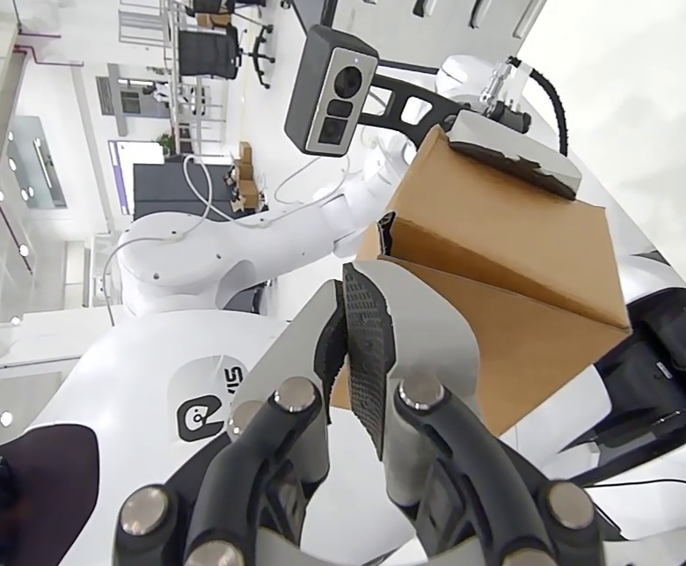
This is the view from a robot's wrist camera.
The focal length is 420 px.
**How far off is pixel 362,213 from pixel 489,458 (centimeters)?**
Estimated: 48.8 centimeters.

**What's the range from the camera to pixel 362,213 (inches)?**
21.5 inches from the camera.

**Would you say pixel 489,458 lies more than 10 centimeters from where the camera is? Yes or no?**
no

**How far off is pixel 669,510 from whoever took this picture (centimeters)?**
That's 79.7 centimeters.

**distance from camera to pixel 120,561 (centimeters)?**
6.6 centimeters.

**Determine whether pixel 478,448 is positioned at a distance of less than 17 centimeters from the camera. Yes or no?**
yes

